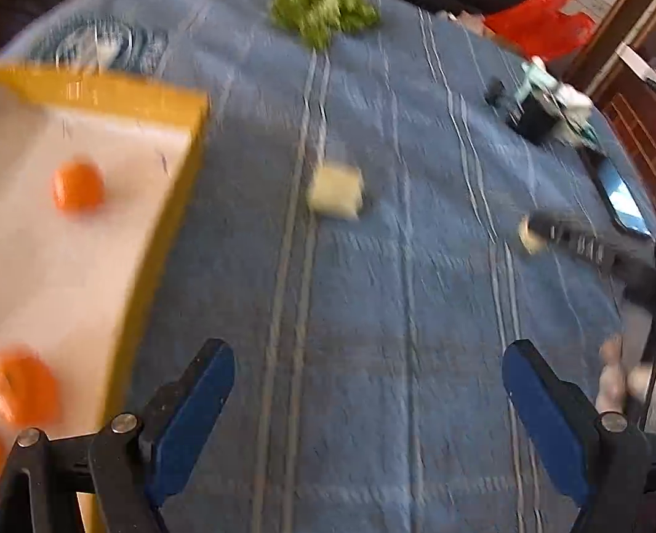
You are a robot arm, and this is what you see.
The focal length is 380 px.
100 mm — is the spot at [260, 216] closer than that to the camera?
Answer: no
Does the camera see the spot at [643, 292] at a greater distance than the spot at [533, 52]?
Answer: no
distance from the spot at [260, 216] to the spot at [452, 125] in mm? No need to be exact. Reply in plain English.
Answer: My estimate is 226 mm.
